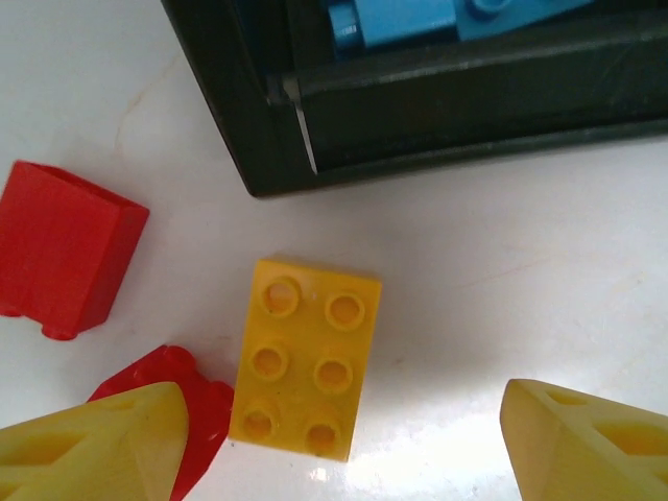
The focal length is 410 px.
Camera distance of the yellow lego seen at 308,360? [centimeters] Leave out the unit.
10.0
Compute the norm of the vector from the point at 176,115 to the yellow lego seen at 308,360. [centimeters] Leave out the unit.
7.9
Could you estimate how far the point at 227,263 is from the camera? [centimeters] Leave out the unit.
12.1
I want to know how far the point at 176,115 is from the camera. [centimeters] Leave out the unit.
11.9
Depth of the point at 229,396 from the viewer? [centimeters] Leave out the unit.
11.1
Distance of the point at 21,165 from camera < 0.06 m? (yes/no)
no
